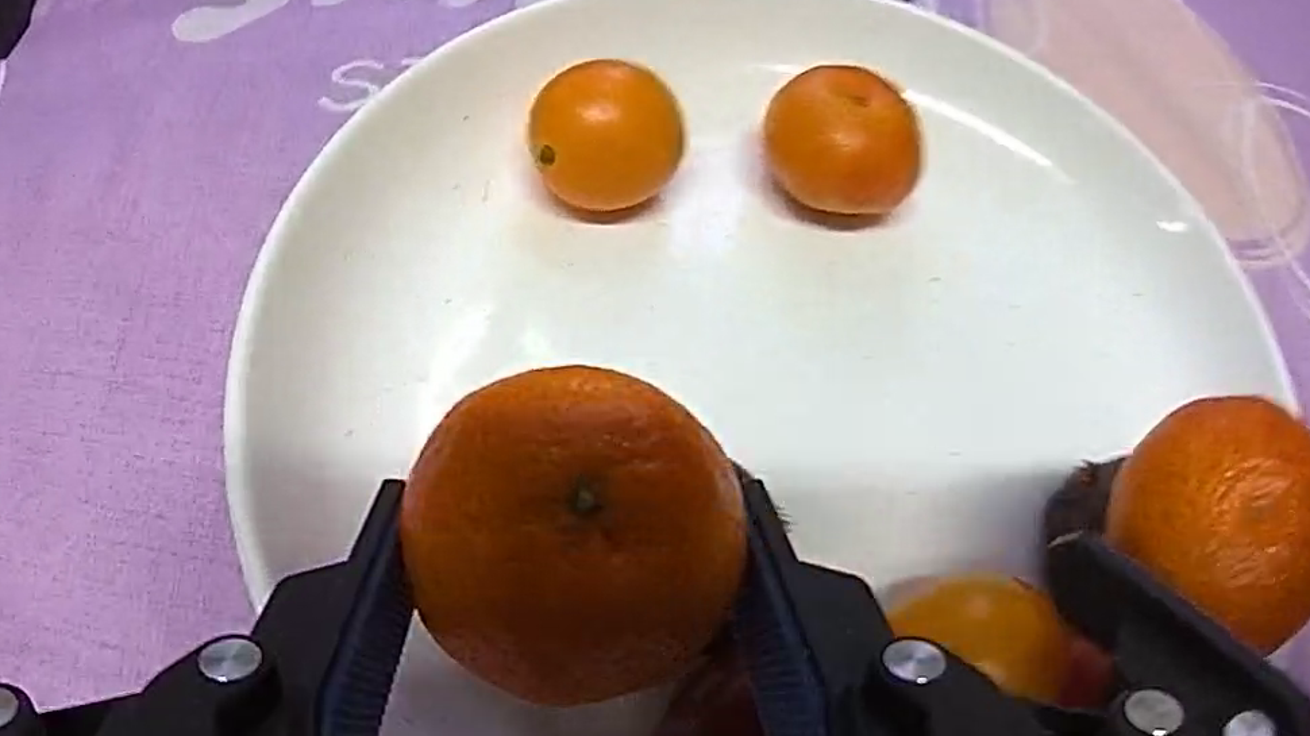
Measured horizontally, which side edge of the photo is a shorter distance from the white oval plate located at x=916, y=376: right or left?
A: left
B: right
B
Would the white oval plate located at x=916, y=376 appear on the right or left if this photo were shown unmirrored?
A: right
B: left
A
